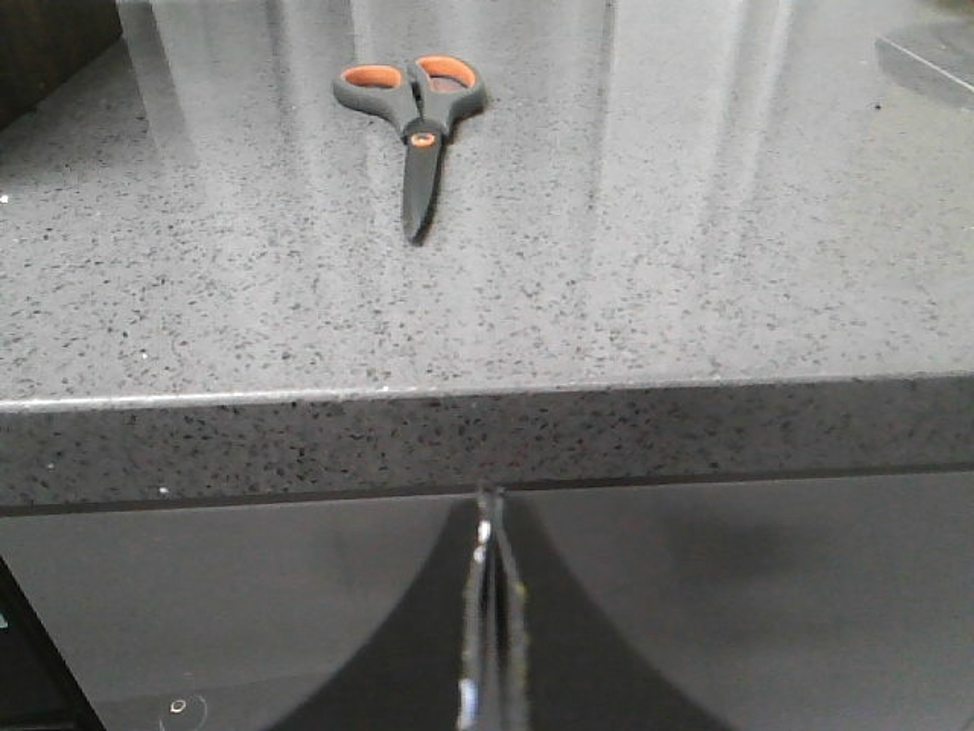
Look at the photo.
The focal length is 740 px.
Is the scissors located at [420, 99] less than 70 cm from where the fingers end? Yes.
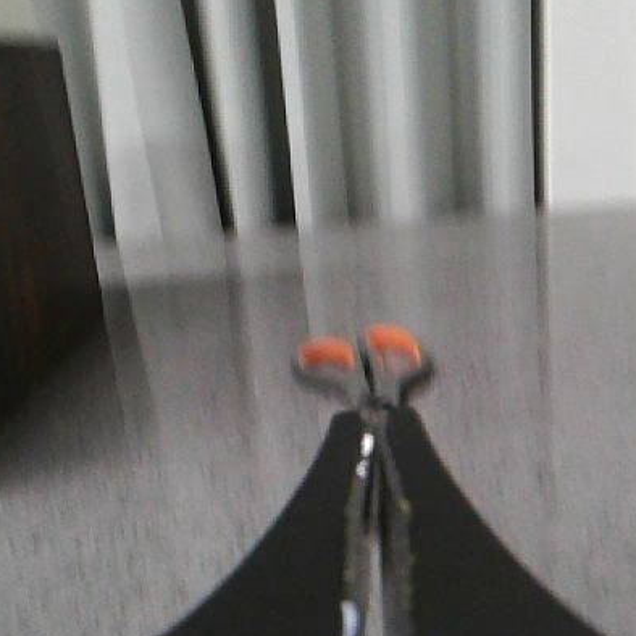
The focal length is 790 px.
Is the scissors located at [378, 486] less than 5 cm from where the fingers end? Yes.
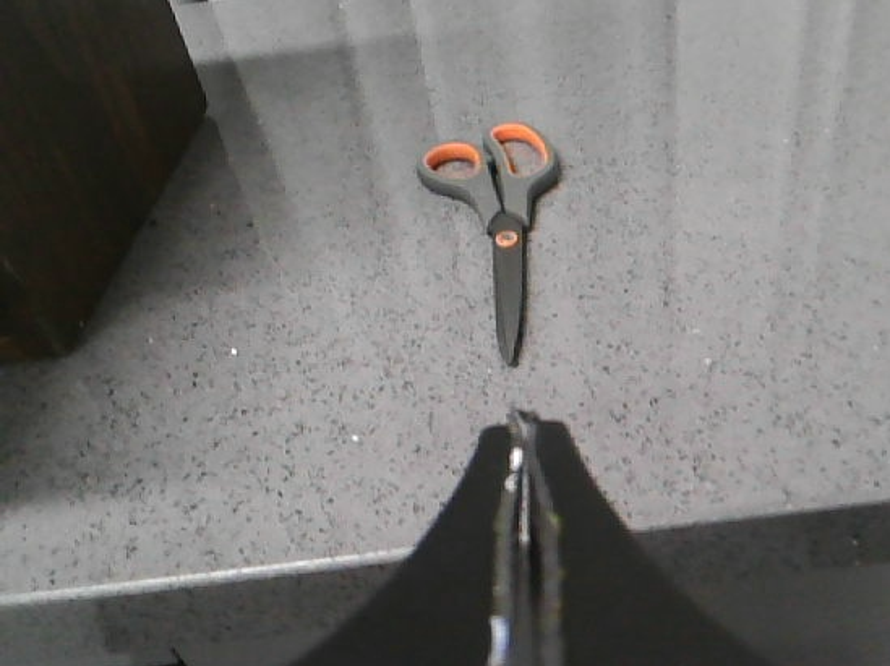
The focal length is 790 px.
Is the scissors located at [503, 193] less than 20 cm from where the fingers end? No.
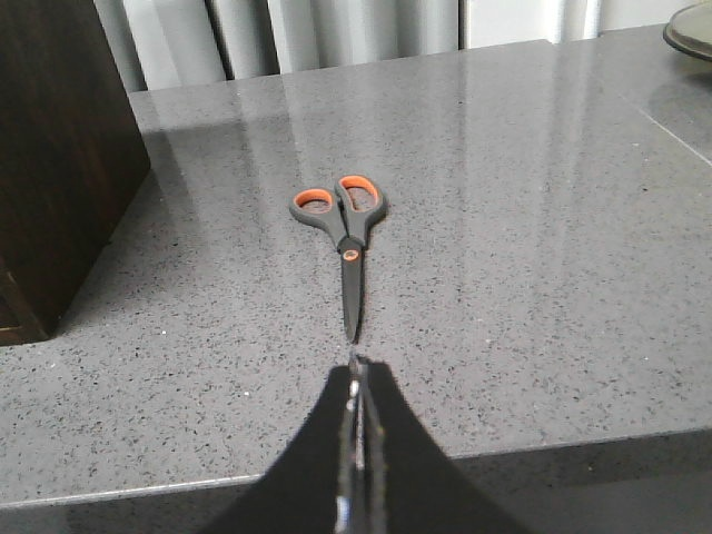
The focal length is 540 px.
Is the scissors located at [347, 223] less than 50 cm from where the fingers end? Yes.
